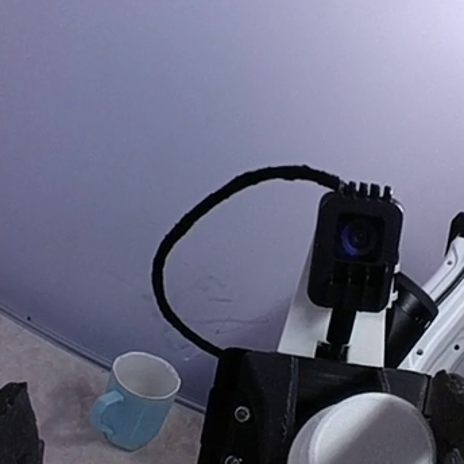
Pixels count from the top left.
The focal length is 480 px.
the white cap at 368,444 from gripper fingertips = 30mm.
